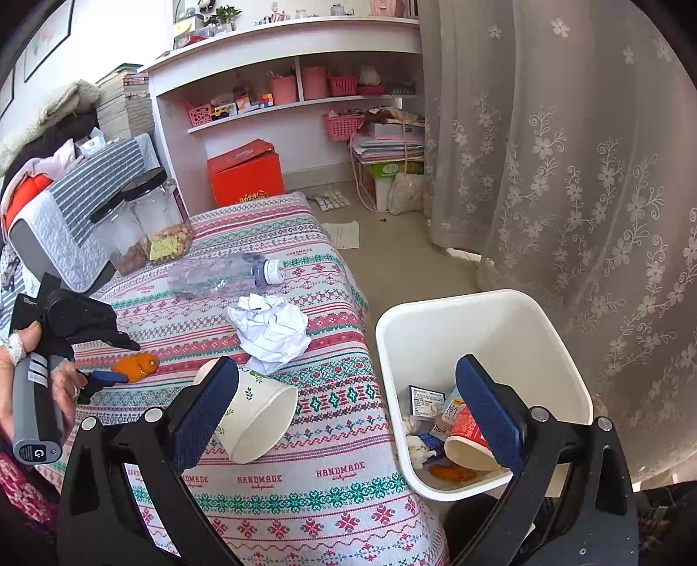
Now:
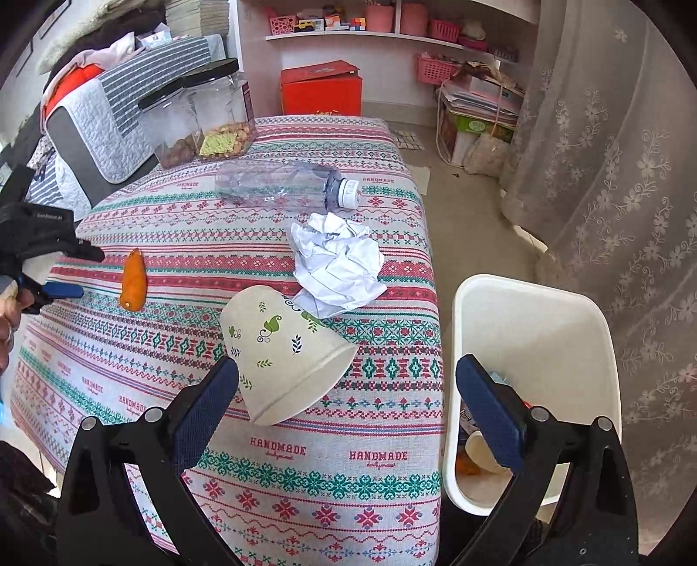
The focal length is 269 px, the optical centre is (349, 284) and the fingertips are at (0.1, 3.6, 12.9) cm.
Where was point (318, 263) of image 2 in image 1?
[255, 333]
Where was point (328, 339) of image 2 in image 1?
[271, 386]
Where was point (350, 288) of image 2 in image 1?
[282, 346]
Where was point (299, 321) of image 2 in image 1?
[248, 378]
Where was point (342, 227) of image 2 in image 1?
[262, 303]
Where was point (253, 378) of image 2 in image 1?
[224, 425]
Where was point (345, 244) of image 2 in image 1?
[271, 314]
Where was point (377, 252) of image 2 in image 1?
[300, 314]
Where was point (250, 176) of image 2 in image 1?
[195, 273]
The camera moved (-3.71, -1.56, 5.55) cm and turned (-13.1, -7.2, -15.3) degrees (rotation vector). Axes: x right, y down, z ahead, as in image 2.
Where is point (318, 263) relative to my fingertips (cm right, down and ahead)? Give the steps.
In image 1: (255, 333)
Lens distortion: too large to triangulate
Depth by eye ≈ 19.3 cm
Right of the camera = (x − centre x) × depth ÷ focal length = (318 − 349) × 19.3 ÷ 269 = -2.2 cm
Down from the camera = (y − centre y) × depth ÷ focal length = (263 − 284) × 19.3 ÷ 269 = -1.5 cm
Offset = (right, down, depth) − fingertips = (-2.2, -1.5, 19.3) − (0.1, 3.6, 12.9) = (-2.3, -5.1, 6.4) cm
Is that point where the fingertips would close? no
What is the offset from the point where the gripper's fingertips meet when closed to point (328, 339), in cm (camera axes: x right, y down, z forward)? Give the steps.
In image 1: (271, 386)
Lens distortion: too large to triangulate
Depth by eye ≈ 16.2 cm
Right of the camera = (x − centre x) × depth ÷ focal length = (328 − 349) × 16.2 ÷ 269 = -1.3 cm
Down from the camera = (y − centre y) × depth ÷ focal length = (339 − 284) × 16.2 ÷ 269 = 3.3 cm
Offset = (right, down, depth) − fingertips = (-1.3, 3.3, 16.2) − (0.1, 3.6, 12.9) = (-1.4, -0.3, 3.3) cm
Is that point where the fingertips would close? no
